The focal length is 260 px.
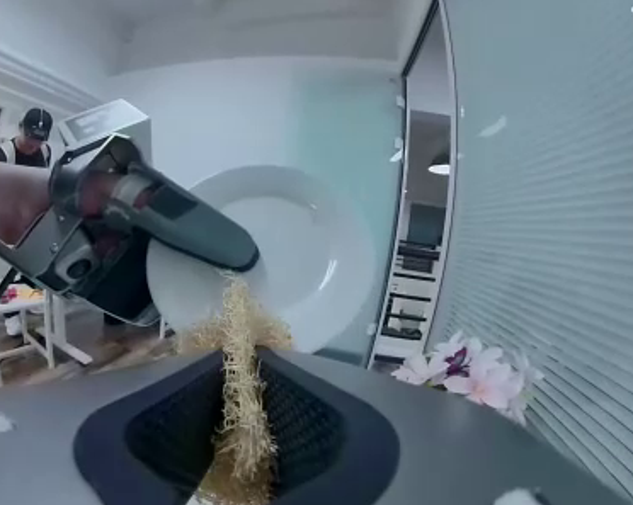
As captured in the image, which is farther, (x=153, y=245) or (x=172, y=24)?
(x=172, y=24)

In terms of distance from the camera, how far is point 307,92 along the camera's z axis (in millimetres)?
1857

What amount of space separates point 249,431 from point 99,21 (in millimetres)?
3736

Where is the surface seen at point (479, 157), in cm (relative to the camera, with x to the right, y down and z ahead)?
(56.8, -30.2, 81.4)

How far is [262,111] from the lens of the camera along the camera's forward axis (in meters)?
1.886

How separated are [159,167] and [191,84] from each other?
2.874 feet

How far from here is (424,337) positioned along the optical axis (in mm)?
1058

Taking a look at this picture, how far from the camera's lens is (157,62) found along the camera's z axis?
6.287 feet

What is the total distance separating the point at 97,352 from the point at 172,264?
1.865m

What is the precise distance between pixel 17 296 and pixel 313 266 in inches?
67.07

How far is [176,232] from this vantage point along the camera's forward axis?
13.5cm

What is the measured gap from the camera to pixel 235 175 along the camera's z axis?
183 millimetres

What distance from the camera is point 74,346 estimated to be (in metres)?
1.204

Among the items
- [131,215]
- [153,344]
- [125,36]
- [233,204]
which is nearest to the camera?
[131,215]

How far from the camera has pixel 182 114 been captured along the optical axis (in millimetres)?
1917

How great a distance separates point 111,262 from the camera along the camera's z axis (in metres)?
0.144

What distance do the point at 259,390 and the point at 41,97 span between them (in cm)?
307.2

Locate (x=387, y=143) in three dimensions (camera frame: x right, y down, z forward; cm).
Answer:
(56.0, -80.2, 187.2)

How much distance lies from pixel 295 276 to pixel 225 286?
4.5cm

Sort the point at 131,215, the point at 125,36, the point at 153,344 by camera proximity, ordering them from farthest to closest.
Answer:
the point at 125,36, the point at 153,344, the point at 131,215

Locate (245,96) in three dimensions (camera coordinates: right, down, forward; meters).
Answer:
(-0.550, -1.336, 1.880)

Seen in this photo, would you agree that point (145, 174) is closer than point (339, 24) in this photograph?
Yes

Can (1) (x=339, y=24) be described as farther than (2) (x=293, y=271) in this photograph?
Yes
